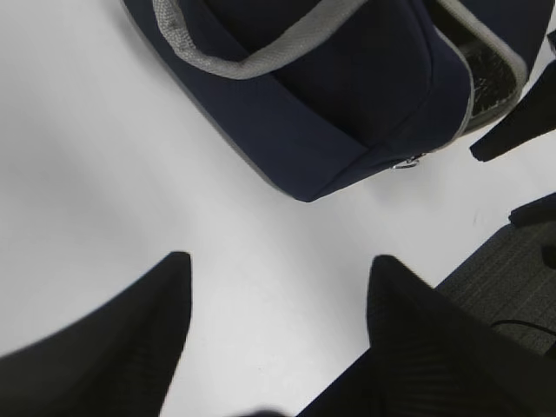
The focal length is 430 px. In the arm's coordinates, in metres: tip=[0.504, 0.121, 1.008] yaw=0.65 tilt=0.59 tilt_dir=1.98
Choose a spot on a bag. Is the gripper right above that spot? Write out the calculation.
Bag: at (330, 86)
Where the gripper would land: (237, 296)
Error right in the image ≈ 0.033 m
Error up in the image ≈ 0.107 m
Image right, in the arm's axes = (cos(yaw), sin(yaw)) = (cos(0.65), sin(0.65)) = (0.796, 0.605)
Image up, in the arm's axes = (-sin(yaw), cos(yaw)) = (-0.605, 0.796)
Move = error right × image right + error up × image up = 0.033 × (0.796, 0.605) + 0.107 × (-0.605, 0.796) = (-0.038, 0.105) m
Target = tip + move = (0.504, 0.121) + (-0.038, 0.105) = (0.466, 0.226) m
Length of the move = √((-0.038)² + 0.105²) = 0.112 m
Lined up (within 0.02 m)? 0.112 ≥ 0.02, so no
